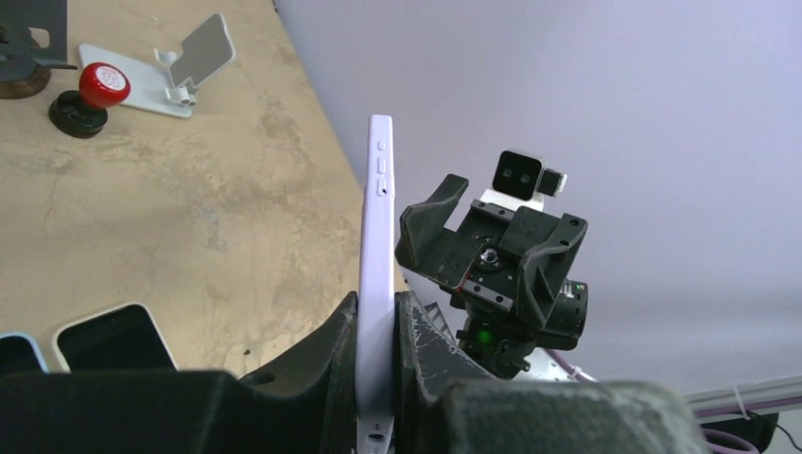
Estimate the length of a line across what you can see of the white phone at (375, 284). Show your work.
True span ≈ 1.1 cm
Edge pixels: (359, 284), (393, 284)
Span in pixels = 393 - 359 = 34 px
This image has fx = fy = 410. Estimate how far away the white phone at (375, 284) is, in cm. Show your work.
Depth = focal length * true span / span in pixels = 410 * 1.1 / 34 = 13.3 cm
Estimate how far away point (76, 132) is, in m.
0.382
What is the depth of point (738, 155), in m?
0.578
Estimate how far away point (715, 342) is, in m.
0.636
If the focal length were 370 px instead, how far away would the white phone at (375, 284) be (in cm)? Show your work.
Depth = focal length * true span / span in pixels = 370 * 1.1 / 34 = 12.0 cm
